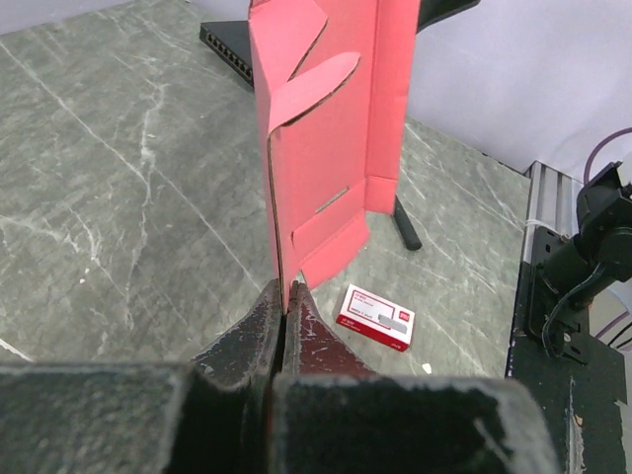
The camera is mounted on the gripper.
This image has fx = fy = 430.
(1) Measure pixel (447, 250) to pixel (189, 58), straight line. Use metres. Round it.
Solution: Around 0.46 metres, point to point.
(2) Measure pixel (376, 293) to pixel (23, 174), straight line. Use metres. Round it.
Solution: Around 0.36 metres, point to point.
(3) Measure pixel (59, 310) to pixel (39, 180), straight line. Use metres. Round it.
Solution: Around 0.15 metres, point to point.
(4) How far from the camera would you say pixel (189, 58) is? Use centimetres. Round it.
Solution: Roughly 62 centimetres.
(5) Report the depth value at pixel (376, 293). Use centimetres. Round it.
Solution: Roughly 43 centimetres from the viewpoint.
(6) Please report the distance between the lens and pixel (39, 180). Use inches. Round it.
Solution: Pixel (39, 180) sits about 16 inches away.
